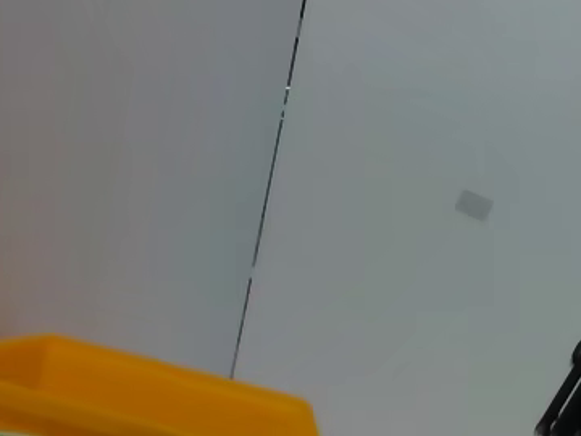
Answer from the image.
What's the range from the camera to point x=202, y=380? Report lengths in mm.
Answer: It's roughly 604mm from the lens.
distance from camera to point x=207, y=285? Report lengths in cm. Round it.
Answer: Roughly 86cm from the viewpoint.
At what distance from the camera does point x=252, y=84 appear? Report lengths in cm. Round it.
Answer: About 87cm from the camera.
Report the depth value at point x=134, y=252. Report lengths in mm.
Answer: Roughly 750mm from the viewpoint.
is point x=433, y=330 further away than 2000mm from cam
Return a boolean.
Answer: False
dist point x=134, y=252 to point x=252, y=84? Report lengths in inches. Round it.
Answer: About 8in, straight-line.
